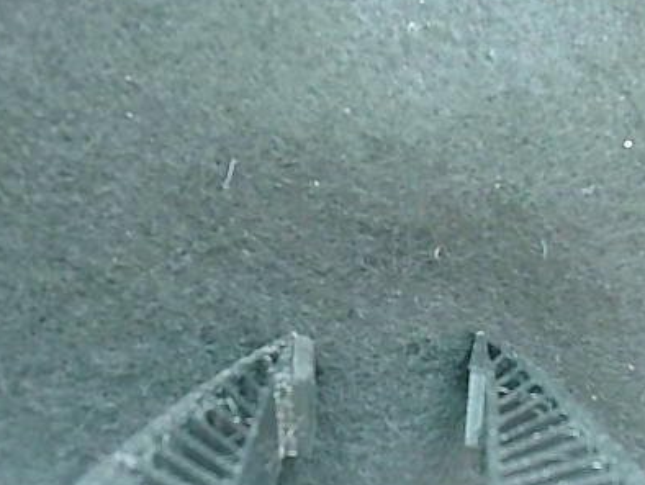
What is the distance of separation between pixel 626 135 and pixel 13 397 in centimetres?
12.1

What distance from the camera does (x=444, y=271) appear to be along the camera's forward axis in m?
0.135

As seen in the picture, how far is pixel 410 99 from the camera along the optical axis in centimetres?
13.3

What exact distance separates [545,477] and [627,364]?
4.2cm

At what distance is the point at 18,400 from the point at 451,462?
79 millimetres

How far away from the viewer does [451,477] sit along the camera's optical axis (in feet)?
0.450

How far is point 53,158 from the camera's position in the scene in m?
0.133

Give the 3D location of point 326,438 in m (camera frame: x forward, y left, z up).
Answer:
(0.137, -0.001, -0.036)

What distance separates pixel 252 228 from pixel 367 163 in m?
0.024

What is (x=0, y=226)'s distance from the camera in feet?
0.440

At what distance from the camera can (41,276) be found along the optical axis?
135 mm

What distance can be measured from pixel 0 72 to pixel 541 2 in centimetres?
9.6

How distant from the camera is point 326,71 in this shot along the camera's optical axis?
0.133 meters

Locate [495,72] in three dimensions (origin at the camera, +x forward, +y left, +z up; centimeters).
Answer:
(13.3, -3.1, 3.1)

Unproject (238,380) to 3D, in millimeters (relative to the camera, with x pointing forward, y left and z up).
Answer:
(124, 14, -23)

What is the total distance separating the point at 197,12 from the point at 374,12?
3.1 centimetres

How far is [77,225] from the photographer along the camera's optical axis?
0.440ft

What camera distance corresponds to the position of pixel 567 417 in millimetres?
113
